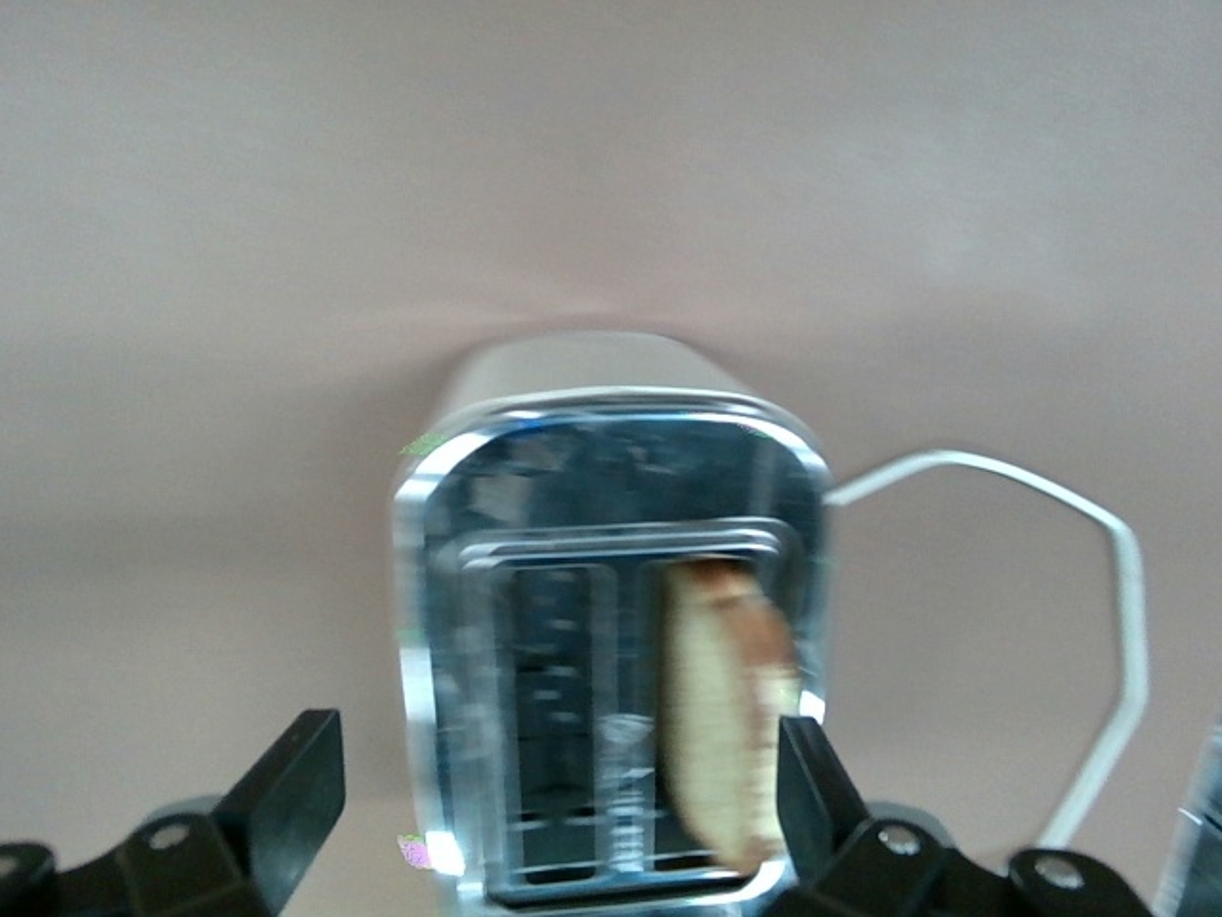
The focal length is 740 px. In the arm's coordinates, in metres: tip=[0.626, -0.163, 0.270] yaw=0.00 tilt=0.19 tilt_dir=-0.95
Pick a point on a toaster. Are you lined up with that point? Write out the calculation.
Toaster: at (613, 574)
Going straight down, the gripper lands at: (550, 567)
Offset right in the picture ≈ 0.021 m
Offset up in the picture ≈ -0.005 m
Picture right, in the arm's axes = (cos(yaw), sin(yaw)) = (cos(0.00), sin(0.00)) = (1.000, 0.000)
Picture up, in the arm's axes = (-sin(yaw), cos(yaw)) = (0.000, 1.000)
Move = offset right × picture right + offset up × picture up = 0.021 × (1.000, 0.000) + (-0.005) × (0.000, 1.000) = (0.021, -0.005) m
New position = tip + move = (0.626, -0.163) + (0.021, -0.005) = (0.647, -0.168) m
Distance to move = √(0.021² + (-0.005)²) = 0.022 m
Lined up (within 0.02 m)? 0.022 ≥ 0.02, so no
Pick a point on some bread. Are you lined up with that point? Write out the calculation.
Bread: at (724, 717)
Going straight down, the gripper lands at: (550, 567)
Offset right in the picture ≈ 0.056 m
Offset up in the picture ≈ -0.050 m
Picture right, in the arm's axes = (cos(yaw), sin(yaw)) = (cos(0.00), sin(0.00)) = (1.000, 0.000)
Picture up, in the arm's axes = (-sin(yaw), cos(yaw)) = (0.000, 1.000)
Move = offset right × picture right + offset up × picture up = 0.056 × (1.000, 0.000) + (-0.050) × (0.000, 1.000) = (0.056, -0.050) m
New position = tip + move = (0.626, -0.163) + (0.056, -0.050) = (0.682, -0.213) m
Distance to move = √(0.056² + (-0.050)²) = 0.075 m
Lined up (within 0.02 m)? 0.075 ≥ 0.02, so no
